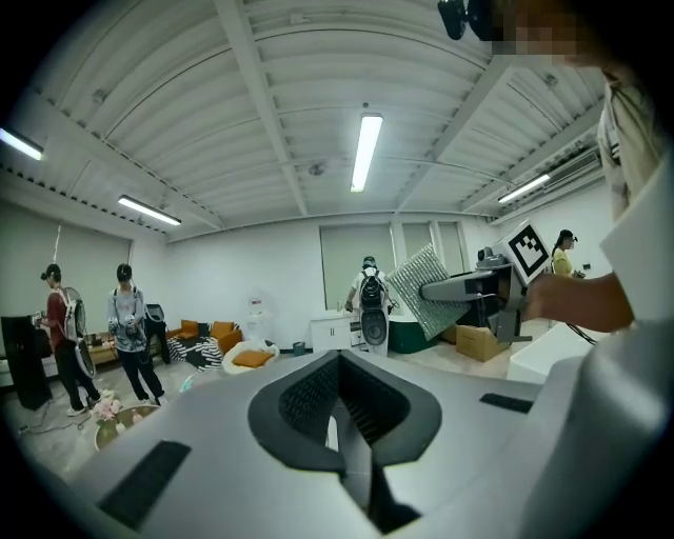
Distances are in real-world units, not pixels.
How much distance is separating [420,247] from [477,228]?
6.416 feet

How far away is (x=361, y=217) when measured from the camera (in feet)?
10.927

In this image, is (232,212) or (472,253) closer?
(232,212)

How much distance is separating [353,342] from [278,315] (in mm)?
1567

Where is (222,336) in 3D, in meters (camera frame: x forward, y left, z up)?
(2.425, 2.095, -1.189)

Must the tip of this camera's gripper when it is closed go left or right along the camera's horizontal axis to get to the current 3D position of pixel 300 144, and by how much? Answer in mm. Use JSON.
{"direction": "left", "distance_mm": 441}

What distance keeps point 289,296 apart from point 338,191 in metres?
2.228

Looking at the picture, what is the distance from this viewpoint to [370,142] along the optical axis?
1279 millimetres

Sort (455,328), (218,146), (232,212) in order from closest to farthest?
(218,146) < (455,328) < (232,212)

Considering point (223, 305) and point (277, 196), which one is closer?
point (277, 196)

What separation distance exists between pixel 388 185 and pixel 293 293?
2714 millimetres

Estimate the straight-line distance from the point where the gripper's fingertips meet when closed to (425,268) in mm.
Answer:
182

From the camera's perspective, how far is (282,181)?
7.231ft

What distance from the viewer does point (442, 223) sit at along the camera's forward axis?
3451 millimetres

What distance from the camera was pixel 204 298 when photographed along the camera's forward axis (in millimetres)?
2976

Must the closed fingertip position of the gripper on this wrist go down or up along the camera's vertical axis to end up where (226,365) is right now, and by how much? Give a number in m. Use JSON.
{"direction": "down", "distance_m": 1.360}

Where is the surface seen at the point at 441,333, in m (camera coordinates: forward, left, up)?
(2.651, -2.019, -1.199)

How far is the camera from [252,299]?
2.739m

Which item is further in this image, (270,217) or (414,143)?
(270,217)

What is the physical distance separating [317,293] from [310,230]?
52.54 inches

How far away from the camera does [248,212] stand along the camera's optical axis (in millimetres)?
2939

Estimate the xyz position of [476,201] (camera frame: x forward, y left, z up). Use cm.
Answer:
(269.2, -307.5, 155.1)

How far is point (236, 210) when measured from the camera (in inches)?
109.26

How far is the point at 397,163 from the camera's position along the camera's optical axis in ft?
6.544

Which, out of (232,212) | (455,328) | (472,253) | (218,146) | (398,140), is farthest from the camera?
(472,253)

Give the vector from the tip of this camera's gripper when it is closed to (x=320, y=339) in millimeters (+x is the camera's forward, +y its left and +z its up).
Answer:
(2423, 288, -1087)

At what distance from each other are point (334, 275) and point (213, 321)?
9.565ft
